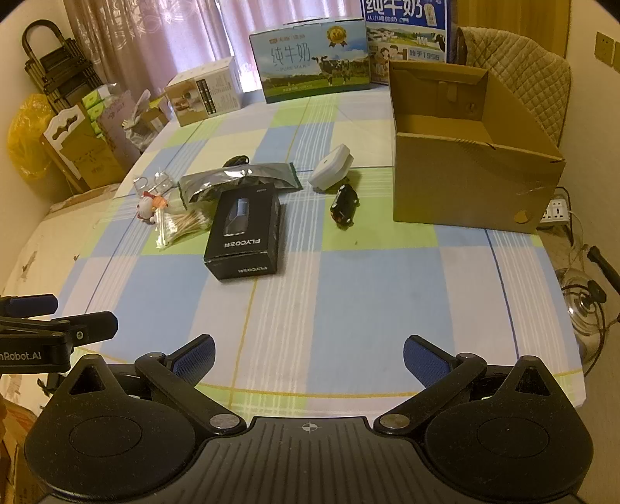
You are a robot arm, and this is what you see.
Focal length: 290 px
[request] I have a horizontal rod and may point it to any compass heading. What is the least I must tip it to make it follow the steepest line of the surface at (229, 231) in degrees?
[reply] about 1 deg
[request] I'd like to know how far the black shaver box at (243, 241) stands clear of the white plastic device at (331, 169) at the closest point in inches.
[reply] about 2.3 inches
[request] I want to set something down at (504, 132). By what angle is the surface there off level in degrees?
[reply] about 88 deg
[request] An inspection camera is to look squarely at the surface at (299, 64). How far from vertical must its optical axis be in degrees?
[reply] about 89 deg
